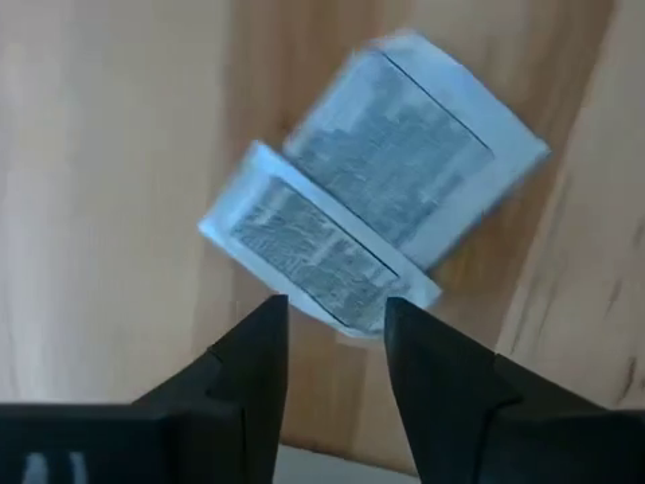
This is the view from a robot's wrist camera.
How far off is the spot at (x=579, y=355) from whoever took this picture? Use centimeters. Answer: Approximately 12.2 cm
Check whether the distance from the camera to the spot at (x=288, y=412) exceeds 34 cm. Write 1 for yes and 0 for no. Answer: 0
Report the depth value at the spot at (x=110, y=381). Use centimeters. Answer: Approximately 14.4 cm
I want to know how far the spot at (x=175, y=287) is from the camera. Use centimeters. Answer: Approximately 13.1 cm
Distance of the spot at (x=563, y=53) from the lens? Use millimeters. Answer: Approximately 103 mm
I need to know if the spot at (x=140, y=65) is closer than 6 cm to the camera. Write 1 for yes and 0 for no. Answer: 0
